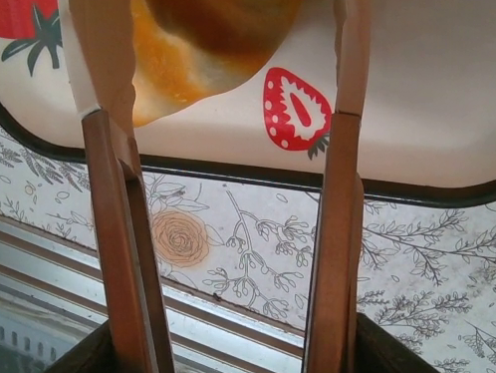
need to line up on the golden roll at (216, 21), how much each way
left: 0.2 in and up: 2.7 in

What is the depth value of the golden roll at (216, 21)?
5.3 in

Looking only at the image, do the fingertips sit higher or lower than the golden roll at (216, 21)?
lower

